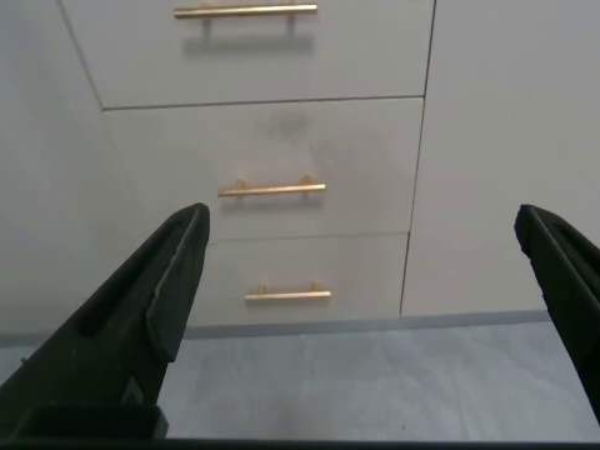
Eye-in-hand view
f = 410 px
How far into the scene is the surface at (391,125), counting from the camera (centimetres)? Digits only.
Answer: 51.2
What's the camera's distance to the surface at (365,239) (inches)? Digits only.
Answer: 25.6
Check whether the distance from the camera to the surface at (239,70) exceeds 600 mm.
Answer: no
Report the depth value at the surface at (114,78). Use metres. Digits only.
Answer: 0.486
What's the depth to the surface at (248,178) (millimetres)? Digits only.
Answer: 575
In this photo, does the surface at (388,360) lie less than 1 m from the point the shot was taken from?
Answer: yes
